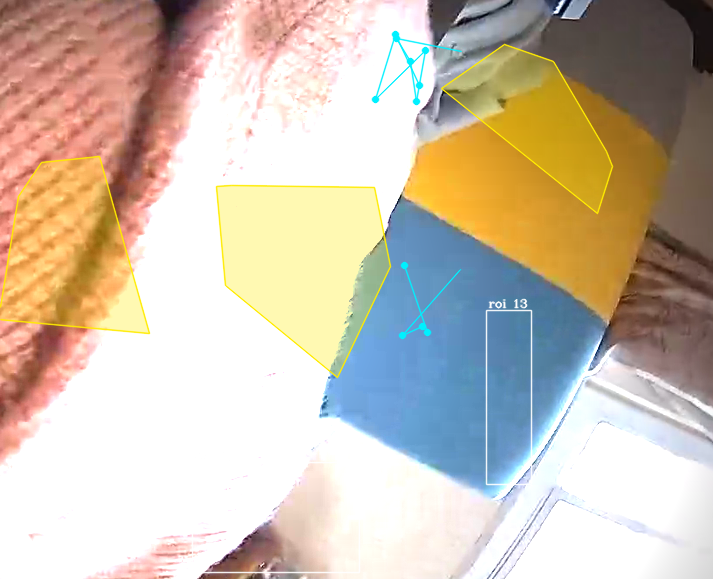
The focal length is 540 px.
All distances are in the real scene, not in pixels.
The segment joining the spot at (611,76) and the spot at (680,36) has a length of 25.3 cm.
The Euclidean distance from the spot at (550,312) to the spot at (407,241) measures 30.0 cm.
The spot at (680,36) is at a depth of 97.1 cm.
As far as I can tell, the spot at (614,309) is 97.8 cm from the camera.
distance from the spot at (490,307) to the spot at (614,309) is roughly 26.5 cm
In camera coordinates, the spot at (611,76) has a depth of 96.0 cm.
